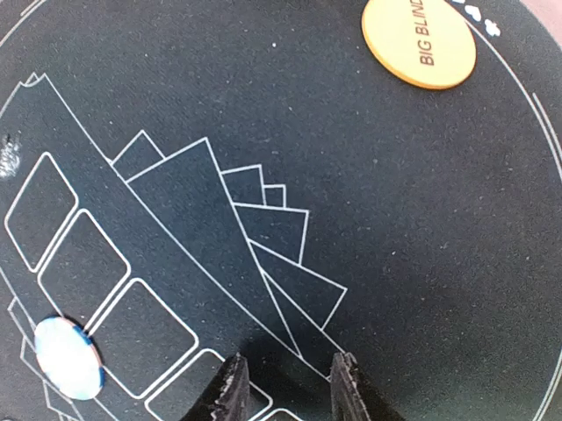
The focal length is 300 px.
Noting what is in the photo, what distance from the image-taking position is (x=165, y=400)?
0.309ft

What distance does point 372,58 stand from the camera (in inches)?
3.84

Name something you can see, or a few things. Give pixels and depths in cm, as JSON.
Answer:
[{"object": "white-and-blue chip", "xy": [68, 358], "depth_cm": 9.4}]

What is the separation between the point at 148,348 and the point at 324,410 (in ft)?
0.228

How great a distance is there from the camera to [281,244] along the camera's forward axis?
9.6 cm

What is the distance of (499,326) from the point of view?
0.302 ft

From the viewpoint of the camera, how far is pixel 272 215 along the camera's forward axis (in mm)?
96

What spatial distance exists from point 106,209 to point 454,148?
13.0 cm

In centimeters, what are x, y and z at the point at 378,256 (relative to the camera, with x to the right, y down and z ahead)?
(3.1, 1.6, 9.5)

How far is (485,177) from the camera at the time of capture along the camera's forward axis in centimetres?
9.5

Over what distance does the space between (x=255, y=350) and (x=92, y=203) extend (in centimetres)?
8.1

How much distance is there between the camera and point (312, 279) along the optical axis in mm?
95

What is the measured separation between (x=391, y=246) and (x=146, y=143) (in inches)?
3.66

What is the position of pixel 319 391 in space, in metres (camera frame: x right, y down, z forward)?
(0.012, 0.066, 0.093)

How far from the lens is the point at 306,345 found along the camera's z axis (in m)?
0.094
